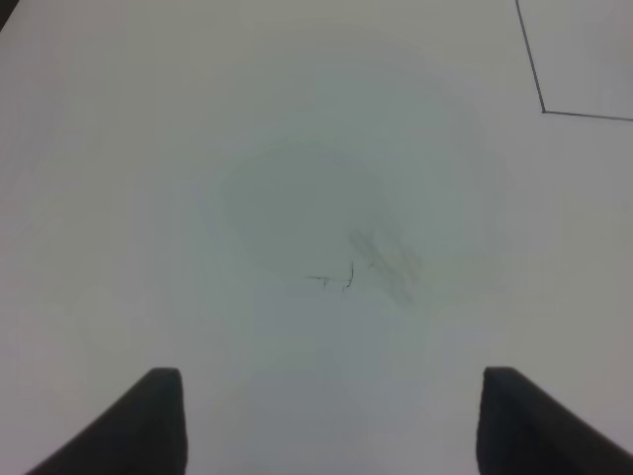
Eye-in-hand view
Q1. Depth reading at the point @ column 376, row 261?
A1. about 16.2 in

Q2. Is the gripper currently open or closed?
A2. The gripper is open.

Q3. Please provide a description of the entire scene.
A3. The photo shows a smooth, pale surface with a few small black marks and a faint grey smudge near the middle. Two dark gripper fingers appear at the lower left and lower right edges. A thin dark line forms a corner at the upper right.

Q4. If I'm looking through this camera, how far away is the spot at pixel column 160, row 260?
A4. about 15.7 in

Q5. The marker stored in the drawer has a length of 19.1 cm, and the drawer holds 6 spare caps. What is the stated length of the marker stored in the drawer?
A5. The stated length of the marker is 19.1 cm.

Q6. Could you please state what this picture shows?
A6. The picture shows a pale, mostly bare surface with small black marks and a grey smudge, viewed between two dark gripper fingers.

